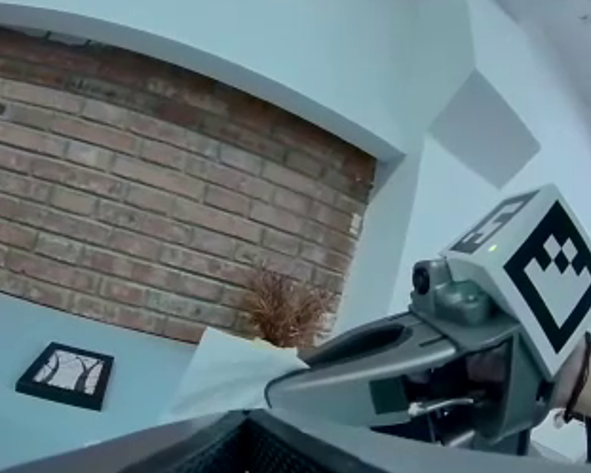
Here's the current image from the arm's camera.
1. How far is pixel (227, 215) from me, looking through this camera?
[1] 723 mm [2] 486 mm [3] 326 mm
1
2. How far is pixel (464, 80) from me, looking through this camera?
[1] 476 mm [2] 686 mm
2
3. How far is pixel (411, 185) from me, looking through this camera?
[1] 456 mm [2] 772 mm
2
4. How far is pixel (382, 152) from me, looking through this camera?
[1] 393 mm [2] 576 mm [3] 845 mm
3
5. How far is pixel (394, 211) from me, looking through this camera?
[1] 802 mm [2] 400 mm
1
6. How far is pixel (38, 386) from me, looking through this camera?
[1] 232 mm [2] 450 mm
1
